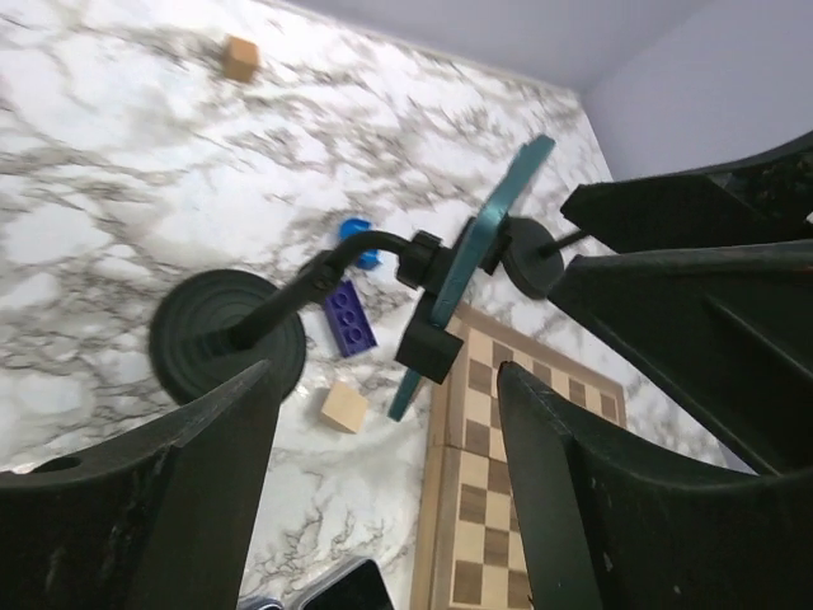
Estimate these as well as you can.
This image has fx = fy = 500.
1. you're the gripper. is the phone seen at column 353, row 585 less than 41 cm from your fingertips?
Yes
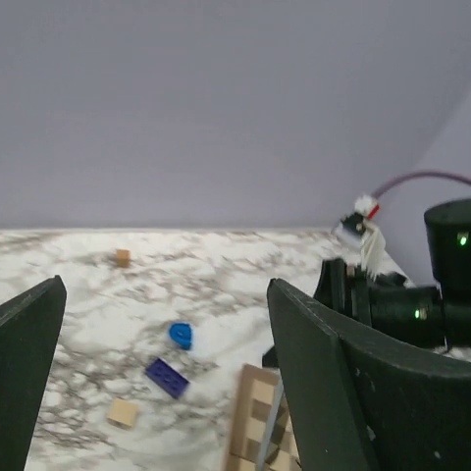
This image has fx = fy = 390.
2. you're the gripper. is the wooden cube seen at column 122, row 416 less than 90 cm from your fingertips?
Yes
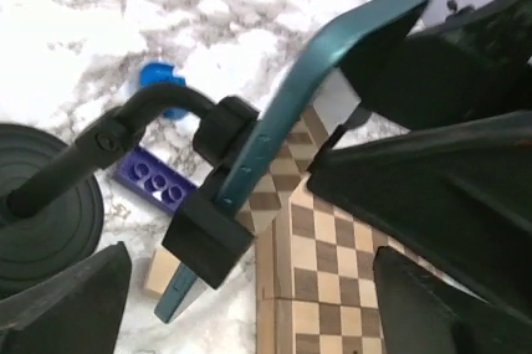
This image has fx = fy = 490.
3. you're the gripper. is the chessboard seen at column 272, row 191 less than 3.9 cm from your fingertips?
Yes
